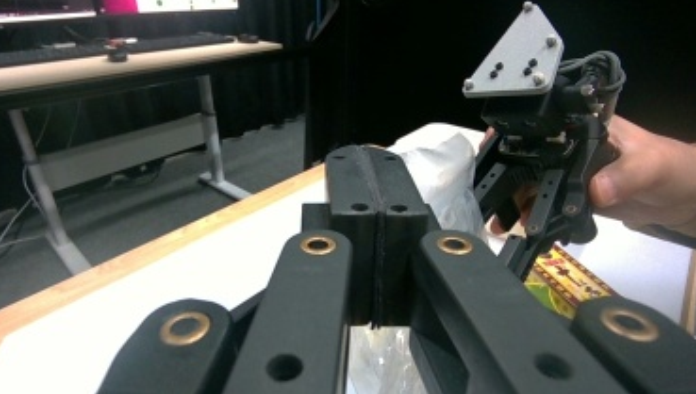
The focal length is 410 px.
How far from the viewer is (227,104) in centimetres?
260.6

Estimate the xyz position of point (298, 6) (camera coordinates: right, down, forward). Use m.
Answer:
(-0.334, -1.289, 2.762)

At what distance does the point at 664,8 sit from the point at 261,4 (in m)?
2.236

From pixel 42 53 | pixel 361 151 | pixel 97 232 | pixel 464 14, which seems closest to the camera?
pixel 361 151

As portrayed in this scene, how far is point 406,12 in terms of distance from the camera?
48.79 inches

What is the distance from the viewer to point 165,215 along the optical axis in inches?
73.96

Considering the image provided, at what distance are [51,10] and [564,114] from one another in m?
2.126

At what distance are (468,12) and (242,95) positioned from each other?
189.4cm

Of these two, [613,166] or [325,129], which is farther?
[325,129]

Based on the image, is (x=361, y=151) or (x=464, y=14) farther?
(x=464, y=14)

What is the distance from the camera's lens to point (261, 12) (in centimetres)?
254.3

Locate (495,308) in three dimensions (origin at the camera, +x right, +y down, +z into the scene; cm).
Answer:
(2.2, 1.7, 6.1)

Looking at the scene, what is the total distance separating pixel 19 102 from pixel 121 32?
115.2cm

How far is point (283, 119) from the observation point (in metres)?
3.048

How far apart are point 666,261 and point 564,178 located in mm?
403

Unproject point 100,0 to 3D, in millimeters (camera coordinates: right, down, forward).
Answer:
(-1059, -841, 1710)

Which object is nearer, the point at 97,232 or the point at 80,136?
the point at 97,232

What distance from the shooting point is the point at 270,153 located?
101.27 inches

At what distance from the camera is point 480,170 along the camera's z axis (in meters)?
0.296

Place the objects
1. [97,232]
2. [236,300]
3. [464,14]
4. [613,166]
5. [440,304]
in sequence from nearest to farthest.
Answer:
[440,304], [613,166], [236,300], [464,14], [97,232]

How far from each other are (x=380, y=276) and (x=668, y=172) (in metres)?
0.276

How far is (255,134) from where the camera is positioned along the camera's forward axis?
113.28 inches

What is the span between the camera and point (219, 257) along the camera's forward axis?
51.0cm
